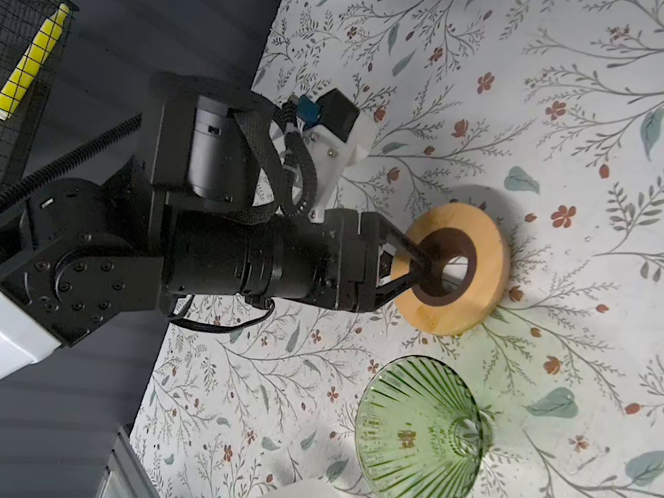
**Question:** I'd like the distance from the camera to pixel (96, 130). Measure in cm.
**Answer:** Looks like 64.8 centimeters.

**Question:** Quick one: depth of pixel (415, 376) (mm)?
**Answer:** Roughly 334 millimeters from the viewpoint.

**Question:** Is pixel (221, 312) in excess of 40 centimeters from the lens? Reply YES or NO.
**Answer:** YES

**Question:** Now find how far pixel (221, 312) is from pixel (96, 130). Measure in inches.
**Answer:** 11.0 inches or so.

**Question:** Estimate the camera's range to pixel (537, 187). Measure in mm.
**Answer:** 382 millimeters from the camera.

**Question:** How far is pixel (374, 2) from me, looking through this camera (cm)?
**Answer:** About 58.1 centimeters.

